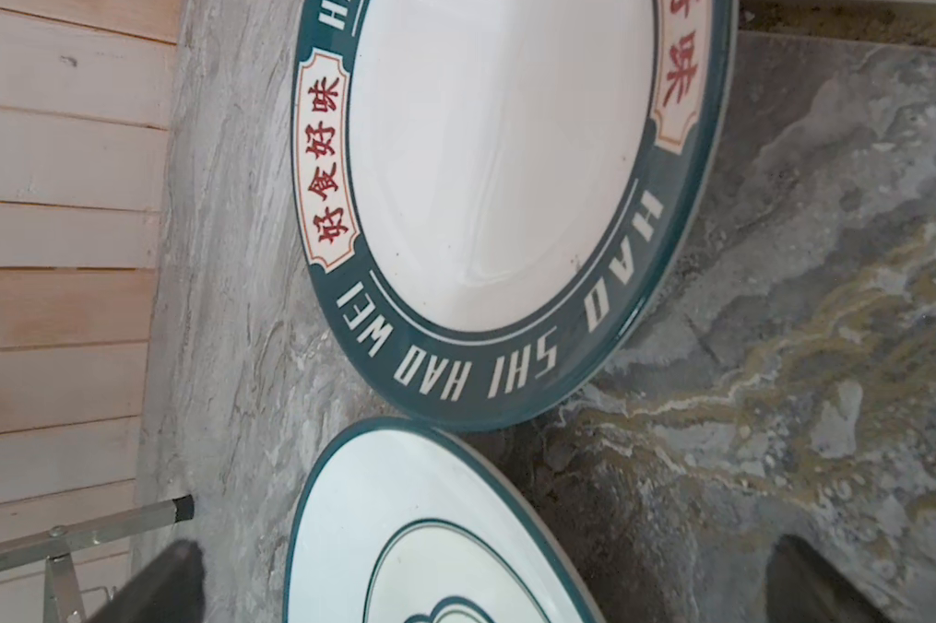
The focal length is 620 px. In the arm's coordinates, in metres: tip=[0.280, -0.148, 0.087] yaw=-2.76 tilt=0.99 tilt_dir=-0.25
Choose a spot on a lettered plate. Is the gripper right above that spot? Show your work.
Lettered plate: pixel (503, 80)
Where the gripper would land: (475, 573)
Error right in the picture: about -0.067 m (measured in the arm's xy plane; from this camera angle, the point appears right of the landing spot)
Error up in the picture: about 0.096 m
Picture right, in the arm's axes = (cos(yaw), sin(yaw)) = (cos(-2.76), sin(-2.76)) = (-0.928, -0.372)
Picture up, in the arm's axes = (-sin(yaw), cos(yaw)) = (0.372, -0.928)
Move = error right * picture right + error up * picture up = -0.067 * (-0.928, -0.372) + 0.096 * (0.372, -0.928) = (0.098, -0.064) m
New position = tip + move = (0.280, -0.148) + (0.098, -0.064) = (0.378, -0.212) m
Length of the move = sqrt(0.098^2 + (-0.064)^2) = 0.117 m
Lined up (within 0.02 m)? 0.117 >= 0.02, so no
